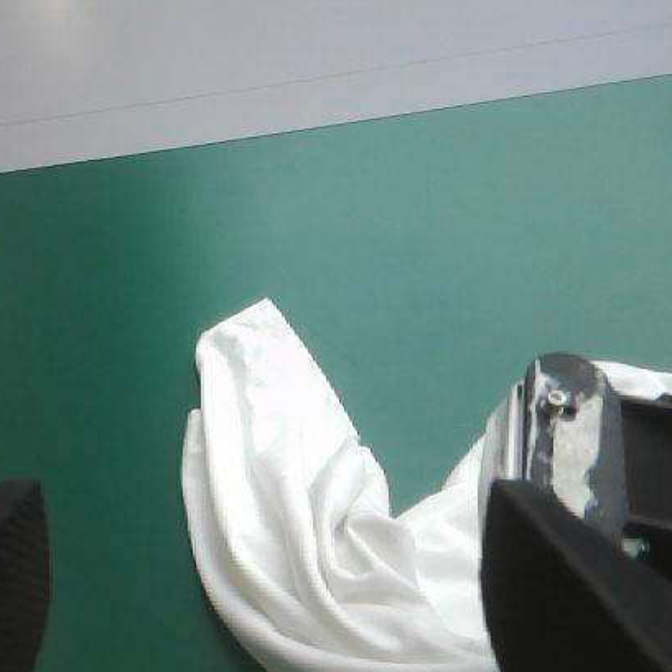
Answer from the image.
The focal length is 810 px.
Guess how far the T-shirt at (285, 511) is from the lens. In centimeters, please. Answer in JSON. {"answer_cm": 41.5}
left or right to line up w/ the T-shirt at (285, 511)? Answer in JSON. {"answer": "right"}
